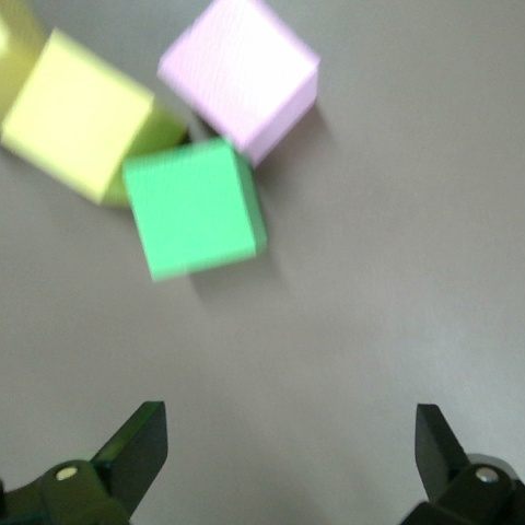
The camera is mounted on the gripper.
As far as I can tell, the yellow cube at (79, 119) is 0.222 m from the camera.
The left-right offset of the pink block at (240, 66) with respect to the end effector is 0.030 m left.
Along the camera's viewing axis, the green block at (194, 197) is 0.226 m out.
